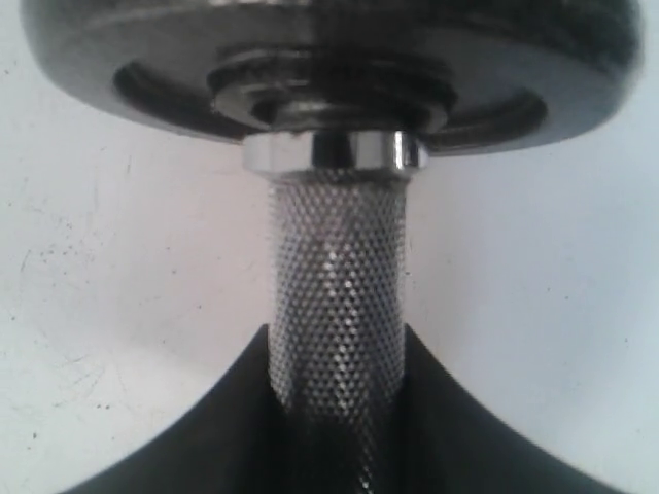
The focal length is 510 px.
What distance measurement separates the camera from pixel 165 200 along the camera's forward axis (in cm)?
12.1

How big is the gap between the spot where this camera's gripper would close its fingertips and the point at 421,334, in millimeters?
32

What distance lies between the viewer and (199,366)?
0.127 metres

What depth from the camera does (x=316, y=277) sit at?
81 millimetres

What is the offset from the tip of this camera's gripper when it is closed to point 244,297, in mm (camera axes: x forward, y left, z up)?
(8, 23, 13)

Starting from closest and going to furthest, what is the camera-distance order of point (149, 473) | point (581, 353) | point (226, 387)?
point (149, 473), point (226, 387), point (581, 353)

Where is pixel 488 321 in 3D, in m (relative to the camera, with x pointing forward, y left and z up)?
(0.144, -0.046, -0.028)

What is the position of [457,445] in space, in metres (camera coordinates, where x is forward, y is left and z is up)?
(0.070, -0.018, -0.030)

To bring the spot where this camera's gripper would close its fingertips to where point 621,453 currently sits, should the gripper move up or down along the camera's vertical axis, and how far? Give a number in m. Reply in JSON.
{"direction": "down", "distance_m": 0.038}

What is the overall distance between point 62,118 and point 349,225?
77 millimetres

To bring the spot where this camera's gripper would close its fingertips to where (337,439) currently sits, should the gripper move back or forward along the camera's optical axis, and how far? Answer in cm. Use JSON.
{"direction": "back", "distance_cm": 3.7}

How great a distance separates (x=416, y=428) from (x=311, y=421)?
0.056ft

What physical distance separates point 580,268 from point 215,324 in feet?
0.340

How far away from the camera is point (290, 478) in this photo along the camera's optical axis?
0.086 meters

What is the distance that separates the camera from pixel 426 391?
0.085m

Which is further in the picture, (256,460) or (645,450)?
(645,450)

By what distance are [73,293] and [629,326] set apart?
153 millimetres

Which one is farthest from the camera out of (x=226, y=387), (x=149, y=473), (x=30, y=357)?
(x=30, y=357)

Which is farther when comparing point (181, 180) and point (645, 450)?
point (645, 450)

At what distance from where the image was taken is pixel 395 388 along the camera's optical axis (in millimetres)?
87

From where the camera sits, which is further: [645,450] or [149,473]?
[645,450]

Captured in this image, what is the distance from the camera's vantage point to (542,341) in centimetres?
14.8

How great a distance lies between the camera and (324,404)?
0.082 metres

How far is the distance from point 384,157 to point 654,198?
11.3 centimetres

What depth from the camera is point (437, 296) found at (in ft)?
0.460

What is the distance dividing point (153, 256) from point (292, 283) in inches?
2.08

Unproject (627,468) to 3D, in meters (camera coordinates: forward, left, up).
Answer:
(0.156, -0.091, -0.075)
